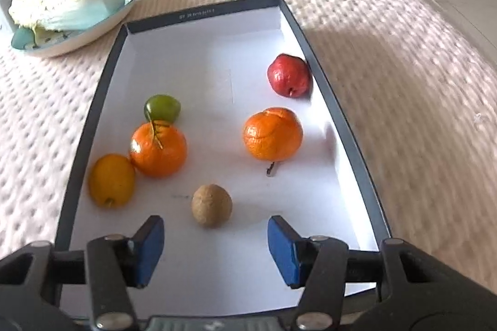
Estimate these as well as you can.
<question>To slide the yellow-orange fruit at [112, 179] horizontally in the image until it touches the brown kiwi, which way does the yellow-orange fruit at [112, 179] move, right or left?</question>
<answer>Right</answer>
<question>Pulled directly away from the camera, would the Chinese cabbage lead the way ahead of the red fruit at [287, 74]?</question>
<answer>Yes</answer>
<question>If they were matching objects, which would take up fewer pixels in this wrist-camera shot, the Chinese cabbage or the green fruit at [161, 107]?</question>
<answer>The Chinese cabbage</answer>
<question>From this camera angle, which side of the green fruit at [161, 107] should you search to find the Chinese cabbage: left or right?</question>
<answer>Left</answer>
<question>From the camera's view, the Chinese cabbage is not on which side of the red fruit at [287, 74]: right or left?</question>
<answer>Right</answer>
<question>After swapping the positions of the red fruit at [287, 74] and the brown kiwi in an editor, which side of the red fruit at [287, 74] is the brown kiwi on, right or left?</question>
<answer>Right</answer>
